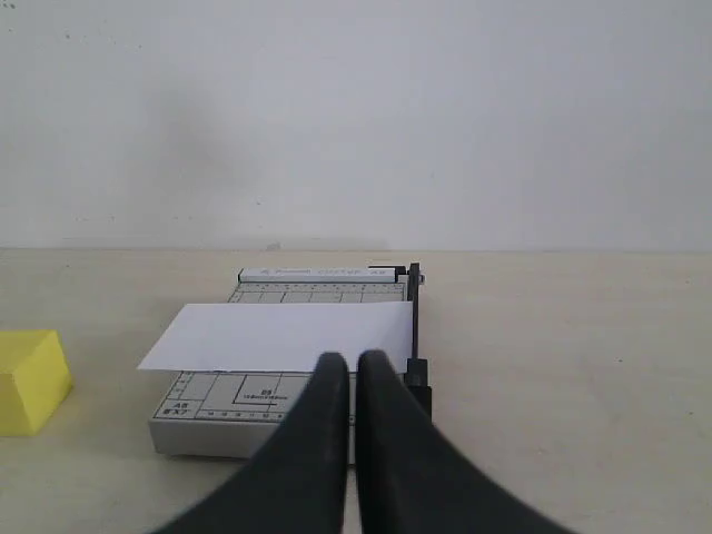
true distance pixel column 228, row 124 to pixel column 70, row 306 (meters) ... 0.275
Distance (pixel column 706, row 246, pixel column 630, row 382) (meters) ... 0.297
pixel column 630, row 382/pixel column 352, row 102 farther from lens ... pixel column 352, row 102
pixel column 399, row 441 distance from lens (meters) ... 0.081
farther of pixel column 70, row 306 and pixel column 411, row 348 ... pixel column 70, row 306
depth to pixel column 228, row 124 (meters) ... 0.658
